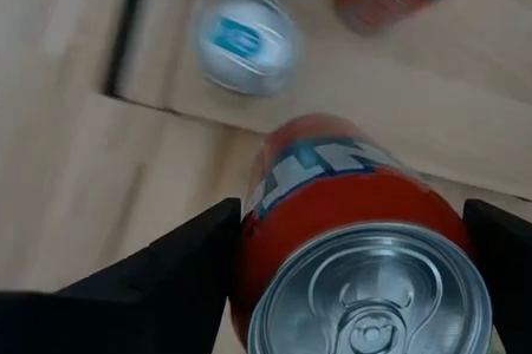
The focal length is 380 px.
After the wrist spins the camera half a turn around its viewing axis, where would the silver-topped can at (246, 37) be relative to the red-rimmed can at (356, 244): right or left?
Right.

When the red-rimmed can at (356, 244) is dragged toward the photo's centre, which side of it trails, left or right?
Right.

Flicking between left and right images of a stereo camera here, which would appear to jump more: the silver-topped can at (246, 37) or the red-rimmed can at (356, 244)?
The red-rimmed can.

Pulled directly away from the camera, would the silver-topped can at (246, 37) lead the way ahead of the red-rimmed can at (356, 244)?
Yes.

